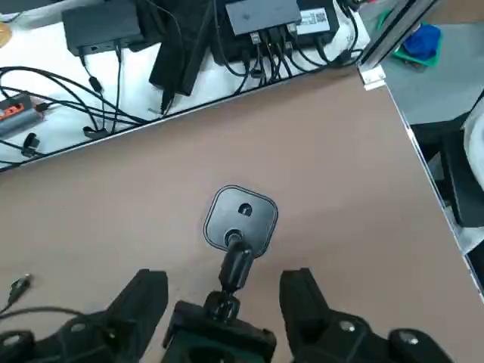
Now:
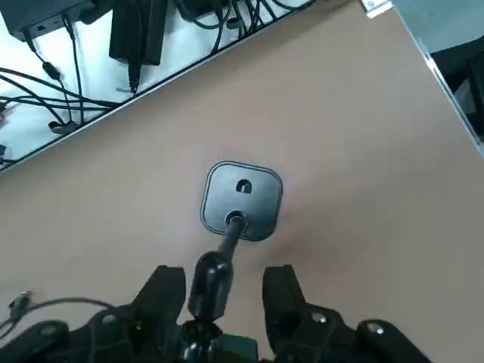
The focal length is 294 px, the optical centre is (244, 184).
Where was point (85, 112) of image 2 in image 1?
[117, 123]
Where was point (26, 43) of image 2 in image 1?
[78, 58]
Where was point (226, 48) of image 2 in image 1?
[247, 92]
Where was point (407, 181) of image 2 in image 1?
[382, 226]
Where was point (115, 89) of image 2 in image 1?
[147, 109]
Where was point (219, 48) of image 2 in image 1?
[241, 90]
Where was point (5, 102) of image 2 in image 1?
[49, 103]
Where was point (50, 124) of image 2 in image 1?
[84, 128]
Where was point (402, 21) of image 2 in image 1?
[391, 97]
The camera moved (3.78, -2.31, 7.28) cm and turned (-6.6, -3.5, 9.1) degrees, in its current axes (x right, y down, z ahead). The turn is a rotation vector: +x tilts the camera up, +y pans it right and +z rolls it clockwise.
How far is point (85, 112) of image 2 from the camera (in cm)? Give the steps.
Match in image 1: (117, 123)
Lens distortion: small
With the camera's turn undone = (117, 123) rotated by (6.6, 3.5, -9.1) degrees = (124, 109)
Parallax in x = 124 − 85 = 39 px
Pixels from centre = 124 − 244 = -120 px
Depth = (focal length × move right − pixels from centre × move ahead) / parallax = (294 × 3.78 − (-120) × 7.28) / 39 = (1111.32 − (-873.6)) / 39 = 1984.92 / 39 = 50.9 cm
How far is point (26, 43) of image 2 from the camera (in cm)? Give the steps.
Match in image 1: (78, 58)
Lens distortion: small
With the camera's turn undone = (78, 58) rotated by (6.6, 3.5, -9.1) degrees = (72, 49)
Parallax in x = 72 − 26 = 46 px
Pixels from centre = 72 − 244 = -172 px
Depth = (focal length × move right − pixels from centre × move ahead) / parallax = (294 × 3.78 − (-172) × 7.28) / 46 = (1111.32 − (-1252.16)) / 46 = 2363.48 / 46 = 51.4 cm
